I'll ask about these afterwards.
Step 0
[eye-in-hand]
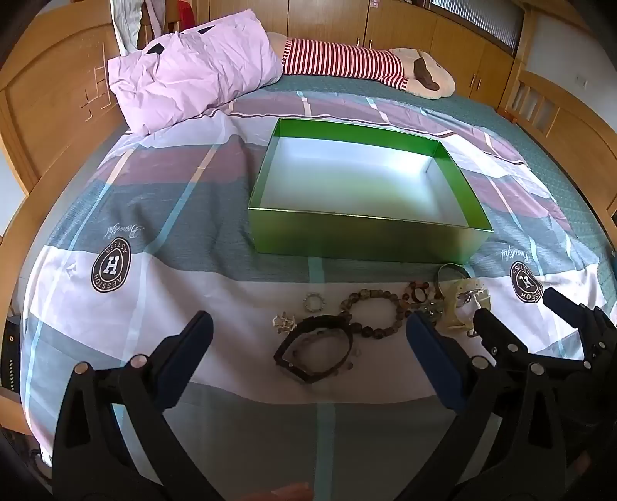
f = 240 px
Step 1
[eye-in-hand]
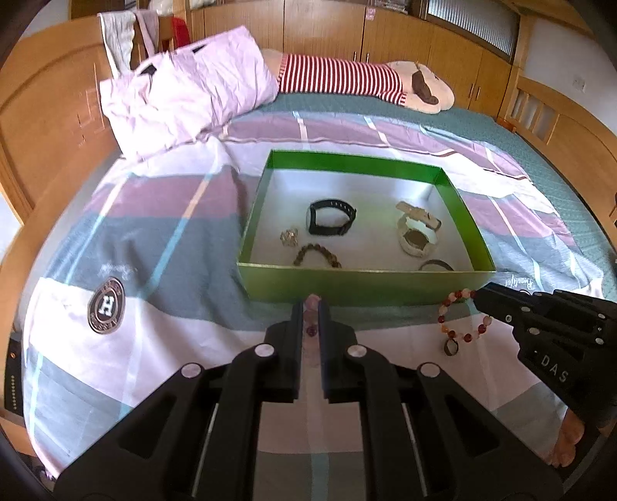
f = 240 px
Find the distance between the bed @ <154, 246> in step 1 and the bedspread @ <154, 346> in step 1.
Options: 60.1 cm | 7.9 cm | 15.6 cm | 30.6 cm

15.6 cm

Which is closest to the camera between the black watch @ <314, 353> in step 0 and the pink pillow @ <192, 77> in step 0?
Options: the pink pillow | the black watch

the black watch

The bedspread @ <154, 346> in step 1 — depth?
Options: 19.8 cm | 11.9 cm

19.8 cm

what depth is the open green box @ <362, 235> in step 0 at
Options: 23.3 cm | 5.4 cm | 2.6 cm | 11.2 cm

23.3 cm

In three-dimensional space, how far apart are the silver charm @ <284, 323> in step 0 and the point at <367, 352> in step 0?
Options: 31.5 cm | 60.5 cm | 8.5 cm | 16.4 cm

8.5 cm

